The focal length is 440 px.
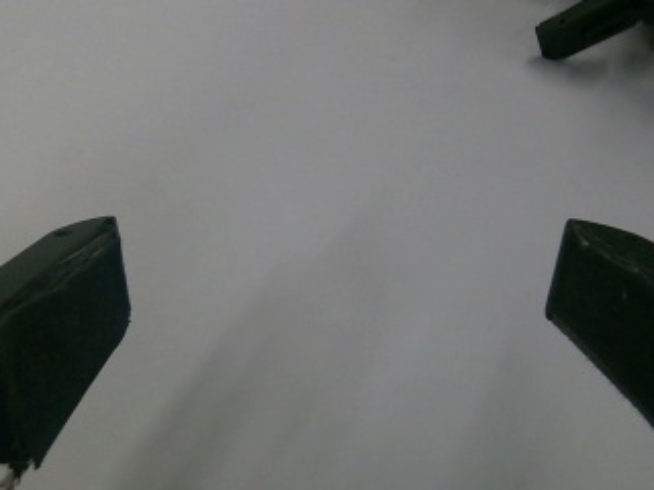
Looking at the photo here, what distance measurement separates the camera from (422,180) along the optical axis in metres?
0.193

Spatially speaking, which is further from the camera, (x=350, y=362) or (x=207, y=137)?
(x=207, y=137)

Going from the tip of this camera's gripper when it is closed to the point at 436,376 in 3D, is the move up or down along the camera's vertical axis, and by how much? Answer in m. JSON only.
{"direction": "down", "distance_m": 0.039}

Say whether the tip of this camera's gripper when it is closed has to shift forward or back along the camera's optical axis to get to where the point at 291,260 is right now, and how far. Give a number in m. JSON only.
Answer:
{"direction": "forward", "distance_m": 0.053}

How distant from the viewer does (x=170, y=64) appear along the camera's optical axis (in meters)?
0.203

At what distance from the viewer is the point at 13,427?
0.059 meters

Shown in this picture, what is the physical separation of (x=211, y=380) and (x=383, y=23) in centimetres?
20.1

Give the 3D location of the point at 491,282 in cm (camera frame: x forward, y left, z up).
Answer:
(17.6, -6.4, -1.5)

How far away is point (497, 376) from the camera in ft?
0.518

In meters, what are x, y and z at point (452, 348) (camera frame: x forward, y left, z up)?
(0.160, -0.045, -0.037)

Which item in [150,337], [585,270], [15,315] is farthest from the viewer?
[150,337]

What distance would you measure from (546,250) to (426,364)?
76 millimetres

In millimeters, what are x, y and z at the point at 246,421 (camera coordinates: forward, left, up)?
(137, 25, -55)

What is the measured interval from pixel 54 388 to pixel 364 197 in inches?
5.43

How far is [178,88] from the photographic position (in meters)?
0.196

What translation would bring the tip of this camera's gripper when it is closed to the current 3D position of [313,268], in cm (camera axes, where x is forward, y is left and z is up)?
(5.3, 1.1, -0.2)

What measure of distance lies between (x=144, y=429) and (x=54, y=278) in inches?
3.23

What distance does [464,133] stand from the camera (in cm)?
21.0

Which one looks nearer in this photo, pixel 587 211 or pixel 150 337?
pixel 150 337

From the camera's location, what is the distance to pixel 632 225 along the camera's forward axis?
0.201m

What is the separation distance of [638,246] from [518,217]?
0.115m

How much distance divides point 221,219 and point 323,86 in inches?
3.42

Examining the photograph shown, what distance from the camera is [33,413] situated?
0.204ft

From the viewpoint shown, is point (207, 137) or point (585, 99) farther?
point (585, 99)

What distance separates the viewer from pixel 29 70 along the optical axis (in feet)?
0.619

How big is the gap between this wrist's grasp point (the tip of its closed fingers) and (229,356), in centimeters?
5.9

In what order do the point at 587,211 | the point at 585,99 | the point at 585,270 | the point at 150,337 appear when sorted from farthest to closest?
1. the point at 585,99
2. the point at 587,211
3. the point at 150,337
4. the point at 585,270
